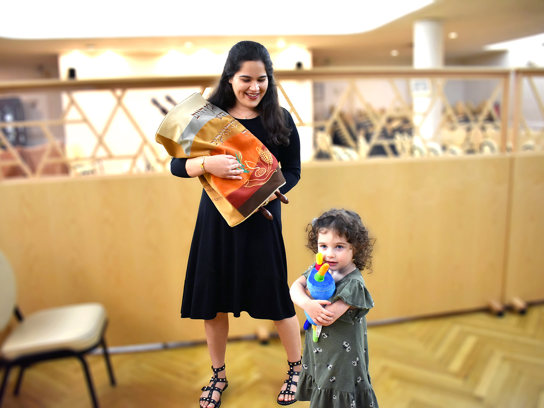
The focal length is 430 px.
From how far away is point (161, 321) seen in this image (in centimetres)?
326

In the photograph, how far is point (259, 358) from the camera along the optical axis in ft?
2.91

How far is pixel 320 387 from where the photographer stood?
18.6 inches

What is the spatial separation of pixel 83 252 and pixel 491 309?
11.1 feet

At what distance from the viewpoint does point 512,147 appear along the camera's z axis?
3.31 meters

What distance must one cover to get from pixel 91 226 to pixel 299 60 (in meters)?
2.58

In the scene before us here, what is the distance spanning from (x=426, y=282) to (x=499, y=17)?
3.98m

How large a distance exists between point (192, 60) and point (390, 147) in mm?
3347

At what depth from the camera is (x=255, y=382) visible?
0.57 m

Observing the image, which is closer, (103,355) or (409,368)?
(409,368)

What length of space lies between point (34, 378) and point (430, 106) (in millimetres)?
3254

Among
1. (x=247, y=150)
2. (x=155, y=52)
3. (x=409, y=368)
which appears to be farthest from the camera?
(x=155, y=52)

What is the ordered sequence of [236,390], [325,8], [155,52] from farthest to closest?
[155,52] > [325,8] > [236,390]

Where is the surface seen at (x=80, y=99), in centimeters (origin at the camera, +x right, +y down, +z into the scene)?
(-97, -53, 215)

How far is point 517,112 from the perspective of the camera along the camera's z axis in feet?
9.90

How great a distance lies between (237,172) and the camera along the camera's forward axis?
418 millimetres

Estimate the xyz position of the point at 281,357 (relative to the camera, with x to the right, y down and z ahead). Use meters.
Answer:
(0.01, 0.19, 0.52)

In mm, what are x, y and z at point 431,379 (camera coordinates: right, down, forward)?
(1026, 1125, 2772)

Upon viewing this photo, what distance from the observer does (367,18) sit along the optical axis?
6.17 meters

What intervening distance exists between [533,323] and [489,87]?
94.8 inches

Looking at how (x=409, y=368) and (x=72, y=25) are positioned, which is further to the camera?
(x=72, y=25)

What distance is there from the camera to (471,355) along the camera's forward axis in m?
3.07

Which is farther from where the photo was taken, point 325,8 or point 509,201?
point 325,8
